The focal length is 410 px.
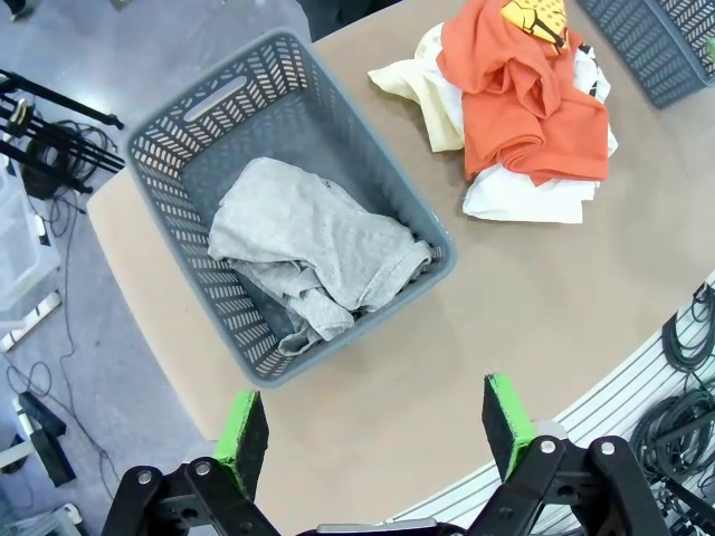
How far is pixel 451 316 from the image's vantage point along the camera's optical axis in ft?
1.552

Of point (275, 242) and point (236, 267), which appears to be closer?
point (275, 242)

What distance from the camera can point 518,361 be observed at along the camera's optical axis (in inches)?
18.45

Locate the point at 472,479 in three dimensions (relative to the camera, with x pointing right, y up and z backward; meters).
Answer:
(0.197, -0.356, -0.599)

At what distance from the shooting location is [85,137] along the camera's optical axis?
141.0cm

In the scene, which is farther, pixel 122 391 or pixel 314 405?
pixel 122 391

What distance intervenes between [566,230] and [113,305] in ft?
4.993

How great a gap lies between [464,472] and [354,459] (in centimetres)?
14.4

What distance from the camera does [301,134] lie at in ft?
1.578

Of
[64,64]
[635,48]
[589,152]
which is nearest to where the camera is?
[589,152]

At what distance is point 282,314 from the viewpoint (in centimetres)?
47.7

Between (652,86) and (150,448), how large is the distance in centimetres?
183.4

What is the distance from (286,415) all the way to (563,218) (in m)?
0.410

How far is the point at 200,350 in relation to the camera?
1.582 ft

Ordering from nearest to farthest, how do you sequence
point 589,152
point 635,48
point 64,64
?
point 589,152, point 635,48, point 64,64

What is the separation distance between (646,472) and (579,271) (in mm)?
492

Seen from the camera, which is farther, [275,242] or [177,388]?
[177,388]

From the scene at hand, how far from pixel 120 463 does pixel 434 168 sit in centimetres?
166.9

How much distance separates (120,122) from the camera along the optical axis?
53.76 inches

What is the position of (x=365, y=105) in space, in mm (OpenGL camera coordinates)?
(14, 207, -485)

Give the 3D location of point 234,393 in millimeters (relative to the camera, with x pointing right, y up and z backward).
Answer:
(-153, -158, -479)

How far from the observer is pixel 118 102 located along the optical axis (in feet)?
4.624

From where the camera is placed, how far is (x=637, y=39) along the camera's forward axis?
1.363ft
